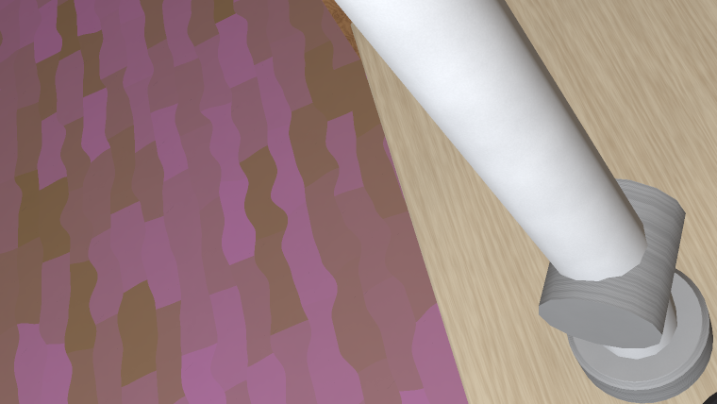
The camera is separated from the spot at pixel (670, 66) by 69.5cm.
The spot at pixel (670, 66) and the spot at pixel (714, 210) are 12.9cm apart.
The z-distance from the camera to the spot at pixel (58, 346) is 172.8cm.
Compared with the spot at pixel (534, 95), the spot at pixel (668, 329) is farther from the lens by 17.8cm.
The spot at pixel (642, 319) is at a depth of 46.9cm.
